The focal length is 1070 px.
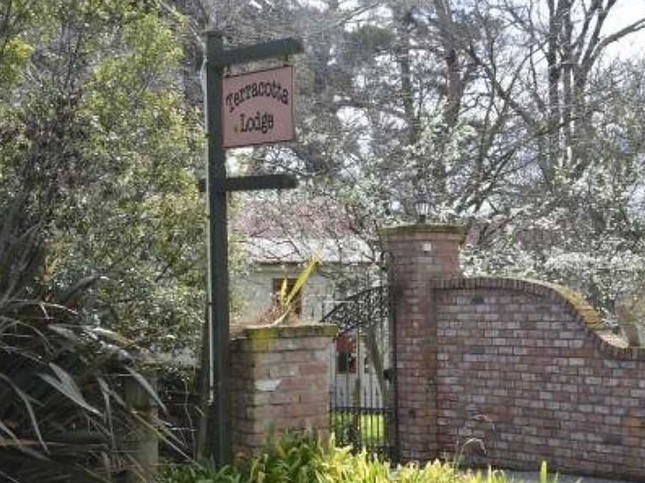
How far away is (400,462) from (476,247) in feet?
16.5

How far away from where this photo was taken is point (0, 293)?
4757 millimetres

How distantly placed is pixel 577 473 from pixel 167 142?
473 cm

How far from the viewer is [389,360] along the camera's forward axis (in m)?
11.4

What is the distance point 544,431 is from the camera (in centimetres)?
962

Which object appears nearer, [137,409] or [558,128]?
[137,409]

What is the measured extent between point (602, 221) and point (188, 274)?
1012cm

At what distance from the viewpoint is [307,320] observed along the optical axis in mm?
6126

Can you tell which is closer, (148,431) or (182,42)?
(148,431)

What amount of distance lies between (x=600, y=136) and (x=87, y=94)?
1154cm

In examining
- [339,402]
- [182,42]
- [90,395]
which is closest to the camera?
[90,395]

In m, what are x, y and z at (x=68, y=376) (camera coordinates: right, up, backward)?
(-1.02, -0.54, -4.27)

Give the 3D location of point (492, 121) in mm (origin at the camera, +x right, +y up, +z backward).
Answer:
(2710, 1911, -17045)

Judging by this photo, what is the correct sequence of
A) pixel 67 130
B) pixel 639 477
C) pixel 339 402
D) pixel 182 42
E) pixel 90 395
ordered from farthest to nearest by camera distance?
pixel 339 402 > pixel 182 42 > pixel 639 477 > pixel 67 130 > pixel 90 395

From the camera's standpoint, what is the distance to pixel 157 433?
4.62m

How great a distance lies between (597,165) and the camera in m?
16.3

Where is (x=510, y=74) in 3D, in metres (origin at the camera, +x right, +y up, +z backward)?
(3.06, 2.72, -17.36)

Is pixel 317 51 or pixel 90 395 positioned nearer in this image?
pixel 90 395

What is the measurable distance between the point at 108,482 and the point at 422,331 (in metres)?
6.05

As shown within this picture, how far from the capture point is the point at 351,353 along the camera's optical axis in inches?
527

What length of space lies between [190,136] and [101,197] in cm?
149

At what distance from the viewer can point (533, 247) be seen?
15.5 meters

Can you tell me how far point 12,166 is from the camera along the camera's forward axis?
6.14m
